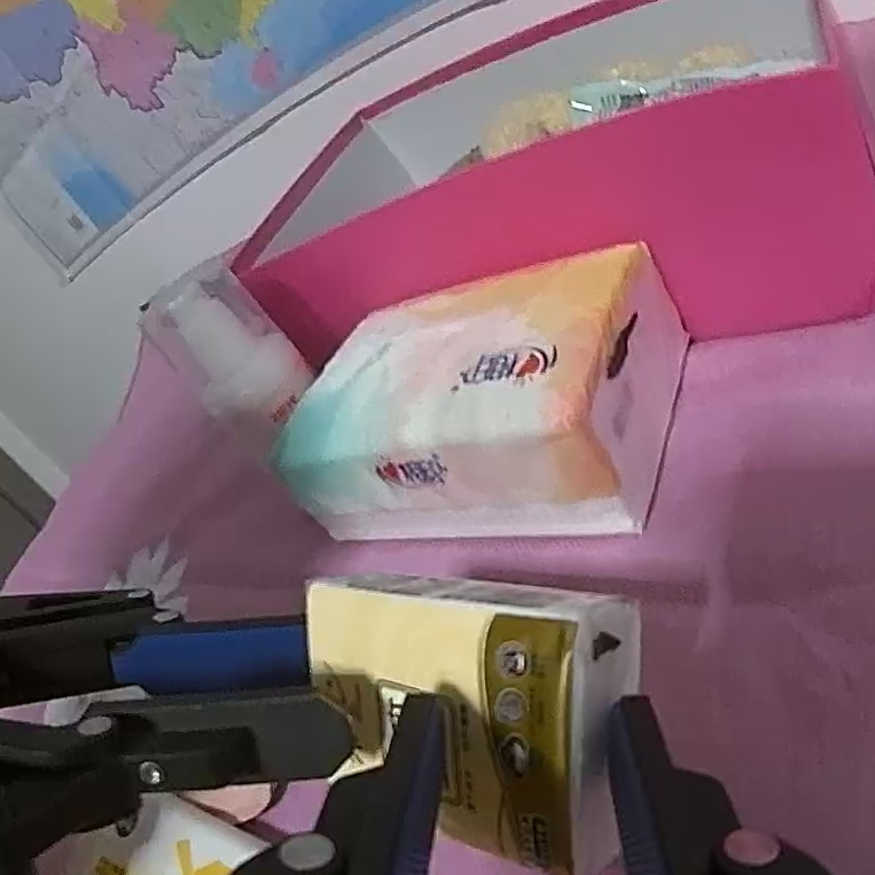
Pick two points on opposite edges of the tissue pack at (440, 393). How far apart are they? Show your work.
Real span ~ 13.1 cm
Edges: (304, 396), (678, 388)
Span in the image = sqrt((678 - 304)**2 + (396 - 388)**2) = 374 px
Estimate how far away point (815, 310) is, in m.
0.219
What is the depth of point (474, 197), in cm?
22.0
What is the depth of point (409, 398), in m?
0.209
